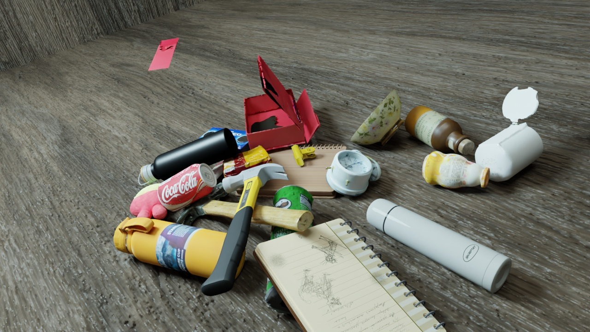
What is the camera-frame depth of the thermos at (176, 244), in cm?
71.1
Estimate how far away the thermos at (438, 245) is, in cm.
64.0
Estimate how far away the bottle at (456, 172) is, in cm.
75.4
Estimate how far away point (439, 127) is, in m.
0.83
